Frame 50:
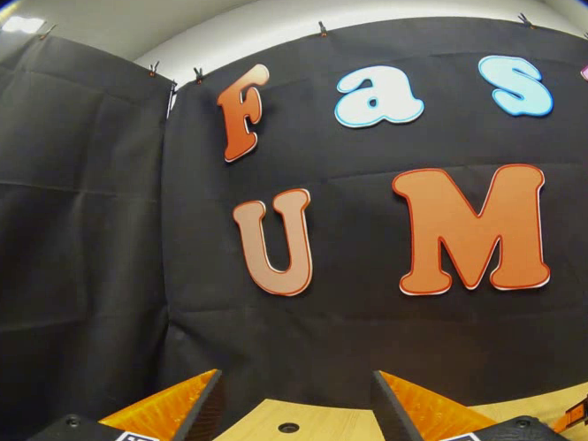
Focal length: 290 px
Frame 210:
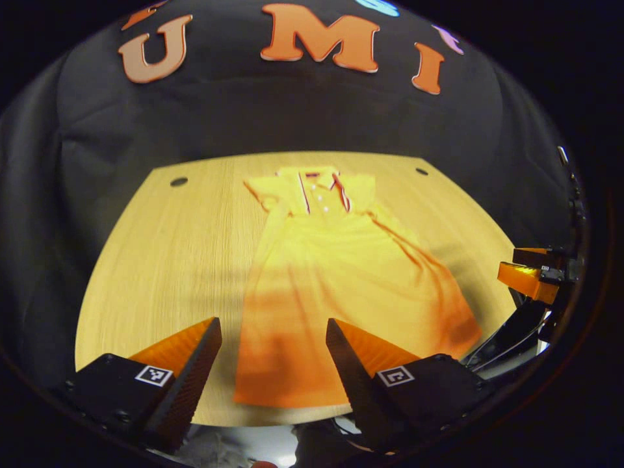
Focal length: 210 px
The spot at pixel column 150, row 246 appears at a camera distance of 274 mm.
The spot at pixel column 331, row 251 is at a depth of 307 mm.
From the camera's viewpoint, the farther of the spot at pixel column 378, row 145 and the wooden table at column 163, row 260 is the spot at pixel column 378, row 145.
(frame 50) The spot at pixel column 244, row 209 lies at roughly 791 mm from the camera.
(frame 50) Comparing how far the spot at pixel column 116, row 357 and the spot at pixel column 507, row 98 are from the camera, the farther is the spot at pixel column 116, row 357.
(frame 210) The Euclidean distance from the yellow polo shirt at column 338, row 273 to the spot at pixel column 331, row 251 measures 43 mm.
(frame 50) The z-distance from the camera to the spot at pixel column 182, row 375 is 743 mm.
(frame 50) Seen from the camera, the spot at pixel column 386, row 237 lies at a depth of 633 mm.
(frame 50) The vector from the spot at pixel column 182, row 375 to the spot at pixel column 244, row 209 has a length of 645 mm.
